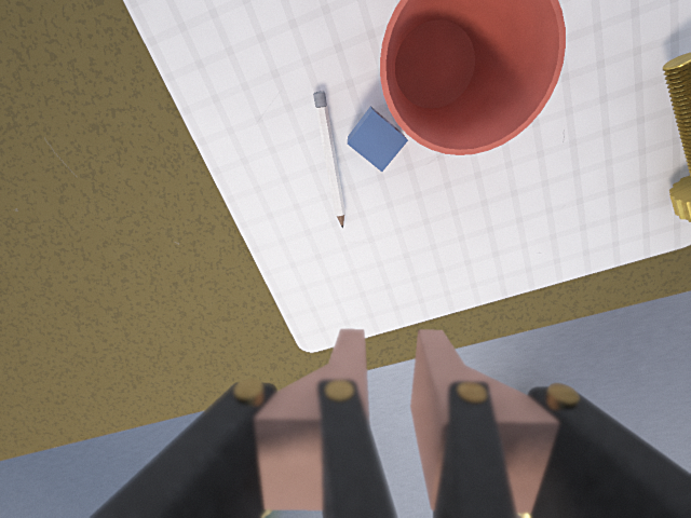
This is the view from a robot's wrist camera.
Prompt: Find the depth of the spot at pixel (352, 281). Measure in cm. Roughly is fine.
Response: Around 36 centimeters.

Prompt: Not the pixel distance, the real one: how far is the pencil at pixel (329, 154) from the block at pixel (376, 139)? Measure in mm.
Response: Around 47 millimeters.

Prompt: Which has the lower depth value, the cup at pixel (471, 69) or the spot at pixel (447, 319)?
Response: The cup at pixel (471, 69).

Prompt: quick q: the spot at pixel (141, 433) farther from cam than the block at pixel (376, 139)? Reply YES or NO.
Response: YES.

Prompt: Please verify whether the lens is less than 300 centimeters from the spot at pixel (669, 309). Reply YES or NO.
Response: YES.

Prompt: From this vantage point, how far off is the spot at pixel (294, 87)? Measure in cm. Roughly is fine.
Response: Around 29 centimeters.

